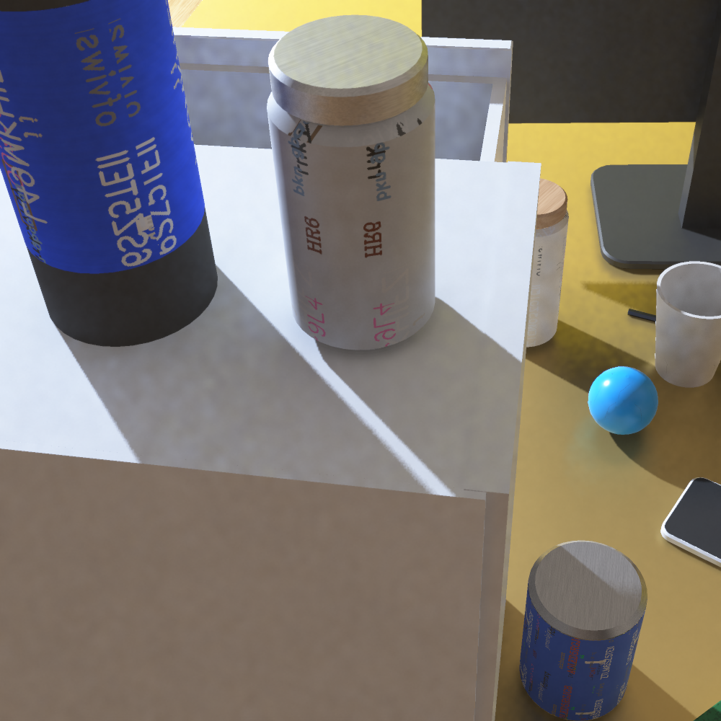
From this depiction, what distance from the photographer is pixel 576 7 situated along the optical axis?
965mm

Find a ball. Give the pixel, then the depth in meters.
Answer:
(623, 400), 0.875 meters

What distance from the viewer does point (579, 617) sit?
2.179 feet

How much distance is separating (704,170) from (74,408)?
78.5 cm

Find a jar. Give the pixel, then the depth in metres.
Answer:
(355, 178), 0.381 metres

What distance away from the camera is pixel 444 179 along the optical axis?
53.2 centimetres

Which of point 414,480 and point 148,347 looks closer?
point 414,480

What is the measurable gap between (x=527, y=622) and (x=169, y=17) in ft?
1.509

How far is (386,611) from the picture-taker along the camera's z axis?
451 millimetres

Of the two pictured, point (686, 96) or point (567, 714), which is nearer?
point (567, 714)

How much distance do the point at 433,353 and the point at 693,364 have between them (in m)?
0.543

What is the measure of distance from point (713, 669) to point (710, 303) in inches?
13.05

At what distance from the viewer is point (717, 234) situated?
3.556ft

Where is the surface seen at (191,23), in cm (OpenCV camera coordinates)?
(-23.2, -46.2, 148.4)

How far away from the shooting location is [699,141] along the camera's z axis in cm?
102.3

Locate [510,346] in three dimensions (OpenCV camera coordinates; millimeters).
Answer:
(61, -6, 444)

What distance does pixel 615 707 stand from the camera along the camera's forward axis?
738 mm

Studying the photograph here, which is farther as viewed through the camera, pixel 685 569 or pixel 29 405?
pixel 685 569

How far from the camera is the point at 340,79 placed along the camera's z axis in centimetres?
36.5
